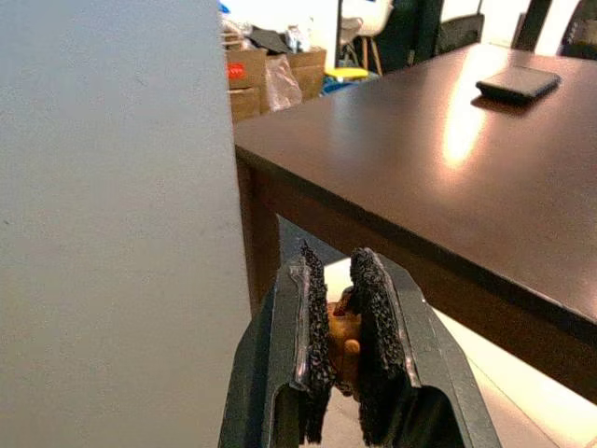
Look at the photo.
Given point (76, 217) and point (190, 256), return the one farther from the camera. point (190, 256)
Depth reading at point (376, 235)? Roughly 0.275 m from the viewpoint.
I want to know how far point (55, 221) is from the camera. Around 0.291 m.
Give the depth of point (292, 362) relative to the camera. I'd say 0.069 m.
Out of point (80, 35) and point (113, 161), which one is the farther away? The more distant is point (113, 161).
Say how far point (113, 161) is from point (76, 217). Just about 0.054 m.
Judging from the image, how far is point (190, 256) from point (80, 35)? 0.202 m or so.
